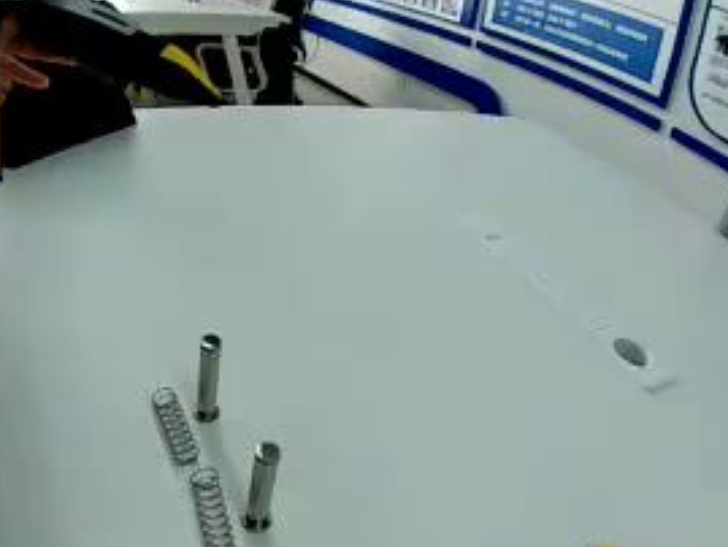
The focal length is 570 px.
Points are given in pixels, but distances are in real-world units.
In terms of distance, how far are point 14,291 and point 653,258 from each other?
75.4 centimetres

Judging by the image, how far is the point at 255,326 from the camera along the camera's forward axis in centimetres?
41.8

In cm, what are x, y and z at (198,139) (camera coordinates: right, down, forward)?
(-22.1, -18.4, 74.0)

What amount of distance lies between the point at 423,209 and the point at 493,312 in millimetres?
203

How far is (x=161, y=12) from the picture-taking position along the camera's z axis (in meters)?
1.959

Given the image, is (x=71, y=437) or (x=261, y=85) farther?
(x=261, y=85)

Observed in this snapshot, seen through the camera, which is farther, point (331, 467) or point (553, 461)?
point (553, 461)

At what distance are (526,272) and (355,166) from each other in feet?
0.918

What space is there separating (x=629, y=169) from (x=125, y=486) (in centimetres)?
242.9

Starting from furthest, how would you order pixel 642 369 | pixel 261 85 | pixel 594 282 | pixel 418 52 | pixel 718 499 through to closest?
pixel 418 52, pixel 261 85, pixel 594 282, pixel 642 369, pixel 718 499

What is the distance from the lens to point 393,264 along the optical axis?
54.3 centimetres

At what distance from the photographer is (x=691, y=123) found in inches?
77.04

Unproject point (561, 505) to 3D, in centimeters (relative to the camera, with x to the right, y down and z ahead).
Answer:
(13.0, 14.3, 32.7)

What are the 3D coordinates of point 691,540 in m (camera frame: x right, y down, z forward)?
(0.232, 0.176, 0.315)

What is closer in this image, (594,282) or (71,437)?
(71,437)

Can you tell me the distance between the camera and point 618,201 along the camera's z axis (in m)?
0.896

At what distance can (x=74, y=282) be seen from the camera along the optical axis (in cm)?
41.4

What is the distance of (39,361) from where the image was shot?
332 mm

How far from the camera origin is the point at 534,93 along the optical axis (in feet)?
8.629

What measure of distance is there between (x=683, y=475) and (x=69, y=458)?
0.425 metres

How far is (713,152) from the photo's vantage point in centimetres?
189.8

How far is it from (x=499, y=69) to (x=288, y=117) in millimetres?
2230

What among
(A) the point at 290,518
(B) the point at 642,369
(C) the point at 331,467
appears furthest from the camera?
(B) the point at 642,369
